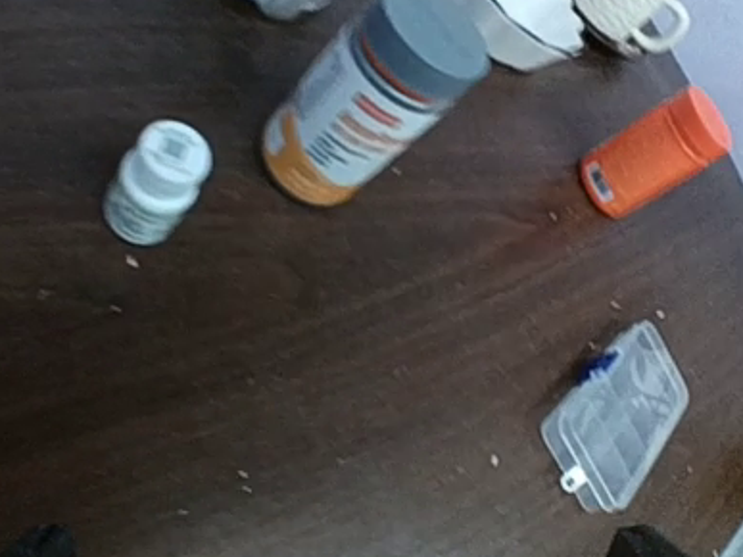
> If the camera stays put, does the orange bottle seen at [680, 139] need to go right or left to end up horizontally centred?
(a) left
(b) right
(a)
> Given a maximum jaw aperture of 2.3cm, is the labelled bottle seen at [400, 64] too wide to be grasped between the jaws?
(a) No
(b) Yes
(b)
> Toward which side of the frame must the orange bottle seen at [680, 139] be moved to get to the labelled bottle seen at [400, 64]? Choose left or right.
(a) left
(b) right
(a)
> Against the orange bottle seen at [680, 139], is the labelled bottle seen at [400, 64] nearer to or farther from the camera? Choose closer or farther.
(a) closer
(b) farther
(a)
